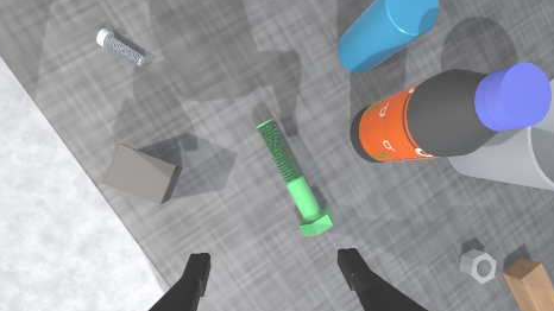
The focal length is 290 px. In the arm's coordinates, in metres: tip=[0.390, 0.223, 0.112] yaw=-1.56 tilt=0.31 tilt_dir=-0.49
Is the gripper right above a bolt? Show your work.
Bolt: at (296, 183)
Where the gripper would land: (251, 230)
Gap right in the picture ~ 0.032 m
Gap up in the picture ~ 0.038 m
Picture right, in the arm's axes = (cos(yaw), sin(yaw)) = (cos(-1.56), sin(-1.56)) = (0.011, -1.000)
Picture up, in the arm's axes = (-sin(yaw), cos(yaw)) = (1.000, 0.011)
Move = gap right * picture right + gap up * picture up = 0.032 * (0.011, -1.000) + 0.038 * (1.000, 0.011) = (0.038, -0.032) m
Target = tip + move = (0.390, 0.223) + (0.038, -0.032) = (0.428, 0.191) m
Distance to move = sqrt(0.038**2 + (-0.032)**2) = 0.050 m
Lined up (within 0.02 m)? 0.050 >= 0.02, so no
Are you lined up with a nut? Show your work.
Nut: at (483, 268)
Where the gripper would land: (251, 230)
Gap right in the picture ~ 0.220 m
Gap up in the picture ~ -0.049 m
Picture right, in the arm's axes = (cos(yaw), sin(yaw)) = (cos(-1.56), sin(-1.56)) = (0.011, -1.000)
Picture up, in the arm's axes = (-sin(yaw), cos(yaw)) = (1.000, 0.011)
Move = gap right * picture right + gap up * picture up = 0.220 * (0.011, -1.000) + (-0.049) * (1.000, 0.011) = (-0.047, -0.221) m
Target = tip + move = (0.390, 0.223) + (-0.047, -0.221) = (0.343, 0.002) m
Distance to move = sqrt((-0.047)**2 + (-0.221)**2) = 0.226 m
Lined up (within 0.02 m)? 0.226 >= 0.02, so no
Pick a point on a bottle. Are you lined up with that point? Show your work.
Bottle: at (451, 114)
Where the gripper would land: (251, 230)
Gap right in the picture ~ 0.096 m
Gap up in the picture ~ 0.075 m
Picture right, in the arm's axes = (cos(yaw), sin(yaw)) = (cos(-1.56), sin(-1.56)) = (0.011, -1.000)
Picture up, in the arm's axes = (-sin(yaw), cos(yaw)) = (1.000, 0.011)
Move = gap right * picture right + gap up * picture up = 0.096 * (0.011, -1.000) + 0.075 * (1.000, 0.011) = (0.076, -0.095) m
Target = tip + move = (0.390, 0.223) + (0.076, -0.095) = (0.466, 0.128) m
Distance to move = sqrt(0.076**2 + (-0.095)**2) = 0.122 m
Lined up (within 0.02 m)? 0.122 >= 0.02, so no
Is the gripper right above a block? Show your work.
Block: at (142, 175)
Where the gripper would land: (251, 230)
Gap right in the picture ~ -0.074 m
Gap up in the picture ~ 0.047 m
Picture right, in the arm's axes = (cos(yaw), sin(yaw)) = (cos(-1.56), sin(-1.56)) = (0.011, -1.000)
Picture up, in the arm's axes = (-sin(yaw), cos(yaw)) = (1.000, 0.011)
Move = gap right * picture right + gap up * picture up = -0.074 * (0.011, -1.000) + 0.047 * (1.000, 0.011) = (0.046, 0.075) m
Target = tip + move = (0.390, 0.223) + (0.046, 0.075) = (0.436, 0.298) m
Distance to move = sqrt(0.046**2 + 0.075**2) = 0.088 m
Lined up (within 0.02 m)? 0.088 >= 0.02, so no
